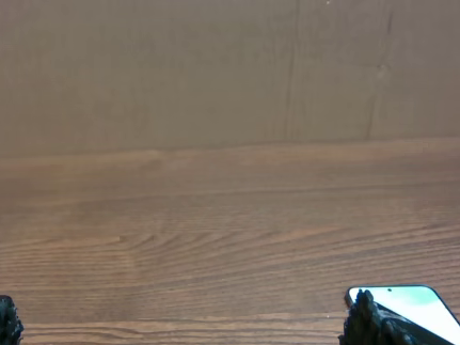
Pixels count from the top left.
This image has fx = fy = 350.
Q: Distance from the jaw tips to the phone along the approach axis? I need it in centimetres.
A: 14.9 cm.
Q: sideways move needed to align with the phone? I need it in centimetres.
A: Right: 19.0 cm.
